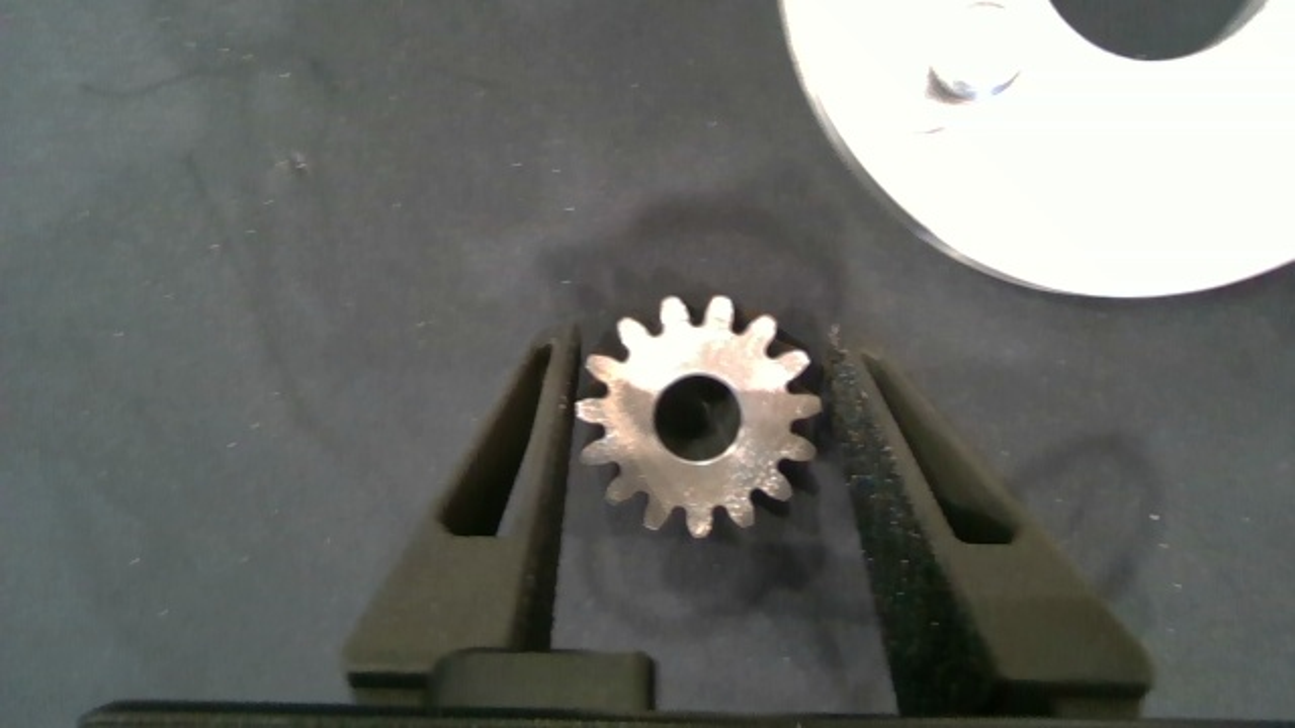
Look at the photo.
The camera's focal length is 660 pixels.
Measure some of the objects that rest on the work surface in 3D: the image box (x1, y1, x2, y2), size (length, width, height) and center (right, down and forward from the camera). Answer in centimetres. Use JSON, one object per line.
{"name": "small metal gear", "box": [577, 297, 822, 538], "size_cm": [4.2, 4.1, 1.8], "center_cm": [0.9, 0.9, 12.7]}

